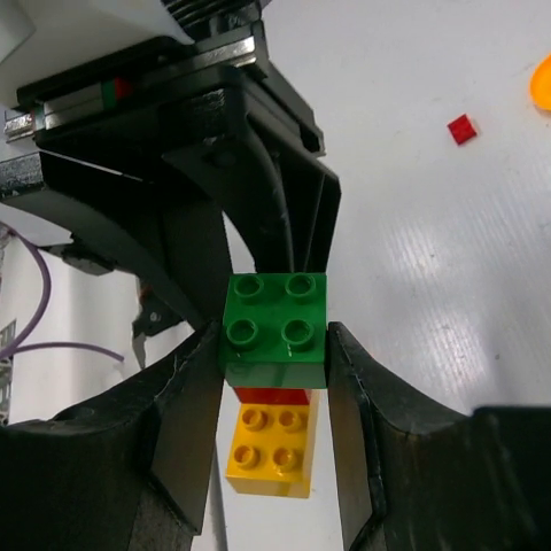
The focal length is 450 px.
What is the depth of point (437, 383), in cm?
32.0
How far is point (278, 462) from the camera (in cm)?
17.5
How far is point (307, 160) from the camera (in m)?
0.15
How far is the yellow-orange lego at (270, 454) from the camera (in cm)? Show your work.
Real size ≈ 3.5 cm
Endpoints: (267, 495), (275, 406)
Size in pixels = sqrt((275 - 267)^2 + (495 - 406)^2) = 89 px
Depth = focal length * real size / size in pixels = 450 * 3.5 / 89 = 17.7 cm
